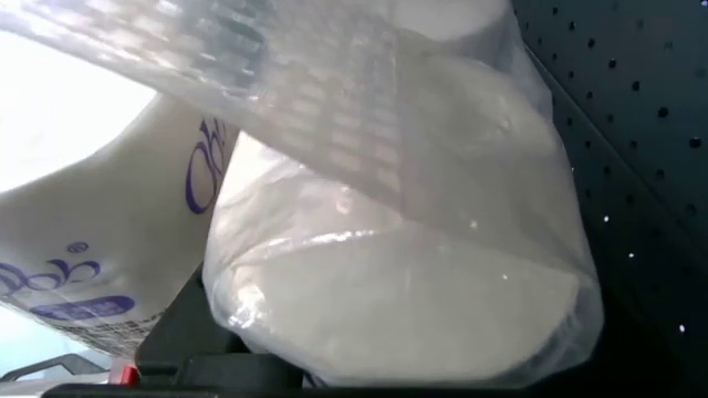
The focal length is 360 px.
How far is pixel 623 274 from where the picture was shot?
220mm

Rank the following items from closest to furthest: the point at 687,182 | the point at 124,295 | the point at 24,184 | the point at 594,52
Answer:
the point at 24,184 → the point at 124,295 → the point at 687,182 → the point at 594,52

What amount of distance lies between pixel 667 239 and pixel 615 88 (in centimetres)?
10.0

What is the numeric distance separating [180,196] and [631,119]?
0.839 feet

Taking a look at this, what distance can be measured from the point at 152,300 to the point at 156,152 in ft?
0.17

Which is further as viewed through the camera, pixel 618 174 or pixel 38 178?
pixel 618 174

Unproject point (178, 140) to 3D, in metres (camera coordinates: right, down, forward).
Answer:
(-0.044, -0.014, 0.092)

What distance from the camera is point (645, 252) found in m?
0.21

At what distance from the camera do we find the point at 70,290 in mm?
93

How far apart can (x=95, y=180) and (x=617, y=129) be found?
0.27m

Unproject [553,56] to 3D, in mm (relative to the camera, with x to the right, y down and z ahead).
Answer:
(158, -110, 288)

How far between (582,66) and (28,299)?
0.32 m

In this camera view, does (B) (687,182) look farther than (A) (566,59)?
No

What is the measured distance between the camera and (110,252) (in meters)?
0.09

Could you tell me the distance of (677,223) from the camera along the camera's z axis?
19.7 centimetres

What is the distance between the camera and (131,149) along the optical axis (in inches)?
3.17

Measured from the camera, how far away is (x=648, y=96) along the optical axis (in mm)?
216

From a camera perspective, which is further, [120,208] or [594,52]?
[594,52]

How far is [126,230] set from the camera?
0.09 m

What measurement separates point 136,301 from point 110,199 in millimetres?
40

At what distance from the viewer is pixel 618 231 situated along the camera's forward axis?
225 mm

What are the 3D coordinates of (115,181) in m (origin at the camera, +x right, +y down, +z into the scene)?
(-0.053, -0.003, 0.081)

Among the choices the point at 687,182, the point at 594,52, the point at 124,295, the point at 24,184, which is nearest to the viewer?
the point at 24,184
